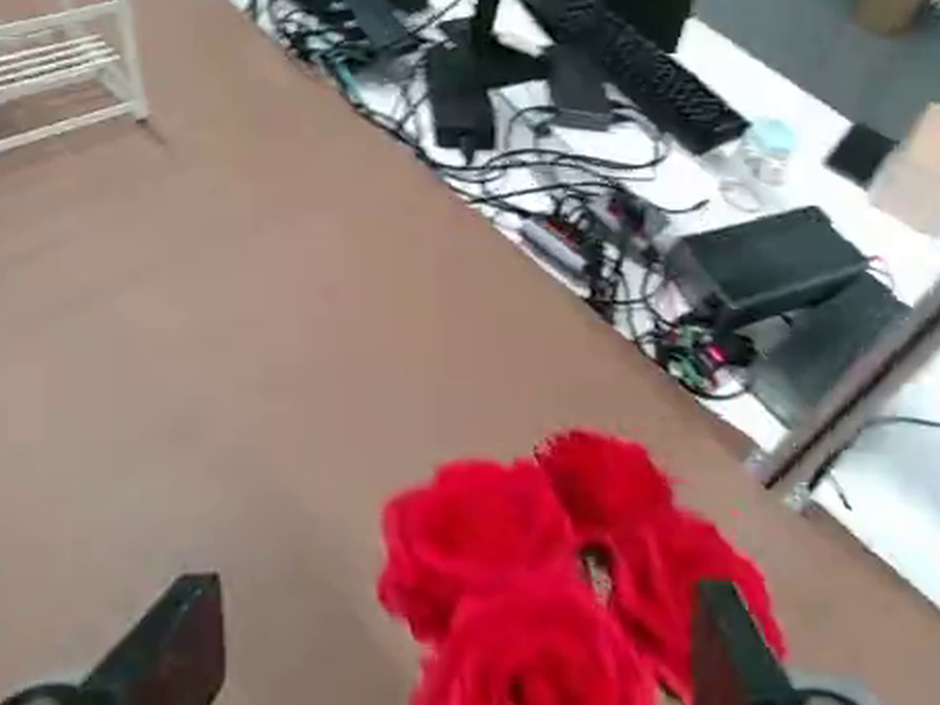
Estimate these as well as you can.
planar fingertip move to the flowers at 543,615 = 2.1 cm right, then 8.5 cm down
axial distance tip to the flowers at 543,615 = 15.5 cm
